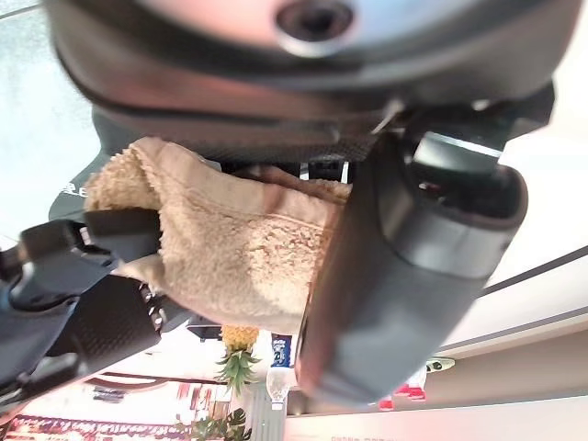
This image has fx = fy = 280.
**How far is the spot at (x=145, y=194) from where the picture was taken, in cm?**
Somewhere near 12.7 centimetres.

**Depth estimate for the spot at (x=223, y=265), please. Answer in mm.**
The depth is 113 millimetres.

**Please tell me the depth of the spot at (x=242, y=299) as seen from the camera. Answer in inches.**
Looks like 4.5 inches.

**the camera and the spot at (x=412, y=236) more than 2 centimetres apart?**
Yes

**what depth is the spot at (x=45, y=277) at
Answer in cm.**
Roughly 11.5 centimetres.

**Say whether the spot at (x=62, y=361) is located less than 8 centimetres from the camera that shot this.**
No

